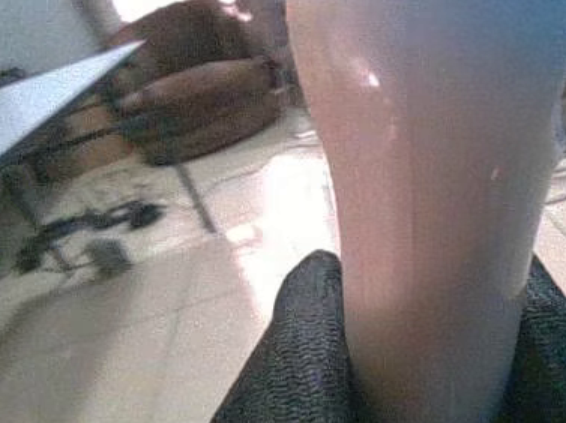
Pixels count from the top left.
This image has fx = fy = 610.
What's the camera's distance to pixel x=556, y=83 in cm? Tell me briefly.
That's 6.1 centimeters.
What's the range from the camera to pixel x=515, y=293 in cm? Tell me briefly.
Maybe 6.0 centimeters.
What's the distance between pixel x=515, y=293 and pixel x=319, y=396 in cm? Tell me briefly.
Just about 2.3 centimeters.
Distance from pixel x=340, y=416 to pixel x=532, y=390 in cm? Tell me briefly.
About 2.2 centimeters.
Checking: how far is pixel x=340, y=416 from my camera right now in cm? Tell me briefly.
About 6.3 centimeters.
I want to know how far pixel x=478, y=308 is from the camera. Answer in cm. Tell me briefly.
5.8 centimeters from the camera.
